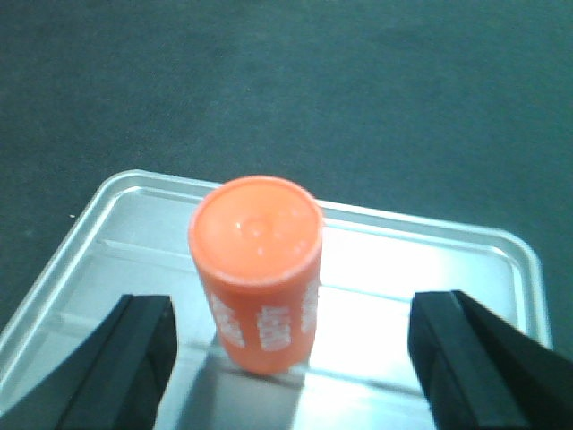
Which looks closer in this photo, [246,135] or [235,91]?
[246,135]

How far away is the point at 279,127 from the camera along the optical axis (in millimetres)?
293

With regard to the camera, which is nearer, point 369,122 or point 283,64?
point 369,122

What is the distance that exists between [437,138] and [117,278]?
8.21 inches

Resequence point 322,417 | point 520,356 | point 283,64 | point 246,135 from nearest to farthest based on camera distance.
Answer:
point 520,356
point 322,417
point 246,135
point 283,64

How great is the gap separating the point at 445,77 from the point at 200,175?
196mm

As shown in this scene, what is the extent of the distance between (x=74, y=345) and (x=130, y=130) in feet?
0.47

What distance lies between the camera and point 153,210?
24.7cm

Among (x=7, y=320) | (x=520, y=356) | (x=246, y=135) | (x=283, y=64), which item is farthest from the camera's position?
(x=283, y=64)

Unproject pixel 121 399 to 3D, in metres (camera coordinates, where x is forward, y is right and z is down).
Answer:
(0.075, -0.028, 0.034)

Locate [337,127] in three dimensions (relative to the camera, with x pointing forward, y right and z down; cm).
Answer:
(29.4, 3.3, -4.9)

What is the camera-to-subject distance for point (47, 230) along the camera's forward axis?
23.9 cm

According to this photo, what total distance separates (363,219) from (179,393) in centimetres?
12.4

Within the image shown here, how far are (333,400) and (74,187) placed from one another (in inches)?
7.25

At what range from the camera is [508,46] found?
35.7 cm

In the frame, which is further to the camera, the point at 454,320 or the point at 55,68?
the point at 55,68

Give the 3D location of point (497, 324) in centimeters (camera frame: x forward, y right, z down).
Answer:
(8.9, 4.2, 2.5)

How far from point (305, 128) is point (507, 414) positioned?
23.5 cm

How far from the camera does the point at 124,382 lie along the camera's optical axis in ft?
0.26

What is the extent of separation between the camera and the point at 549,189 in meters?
0.26

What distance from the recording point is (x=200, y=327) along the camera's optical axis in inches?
8.04

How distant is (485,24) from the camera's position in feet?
1.24

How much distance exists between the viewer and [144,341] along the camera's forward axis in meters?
0.09
